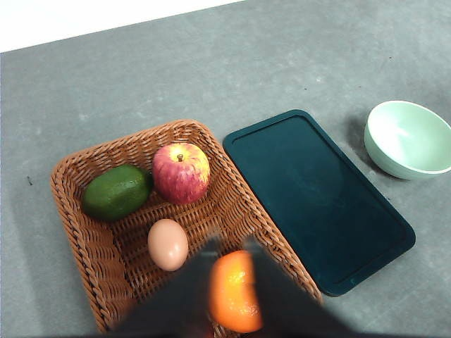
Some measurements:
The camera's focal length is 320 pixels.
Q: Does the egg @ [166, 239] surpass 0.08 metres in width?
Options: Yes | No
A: No
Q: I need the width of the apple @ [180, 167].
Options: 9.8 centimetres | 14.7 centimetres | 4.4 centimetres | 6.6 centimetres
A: 6.6 centimetres
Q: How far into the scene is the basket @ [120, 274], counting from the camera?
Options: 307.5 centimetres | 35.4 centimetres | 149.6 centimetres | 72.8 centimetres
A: 35.4 centimetres
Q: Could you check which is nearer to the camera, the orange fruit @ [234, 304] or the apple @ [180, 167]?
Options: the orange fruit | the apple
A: the orange fruit
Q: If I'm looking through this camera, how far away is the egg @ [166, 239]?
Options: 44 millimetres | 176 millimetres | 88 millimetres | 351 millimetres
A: 351 millimetres
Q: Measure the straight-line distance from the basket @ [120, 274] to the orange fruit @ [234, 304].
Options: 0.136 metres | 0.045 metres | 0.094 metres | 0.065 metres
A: 0.136 metres
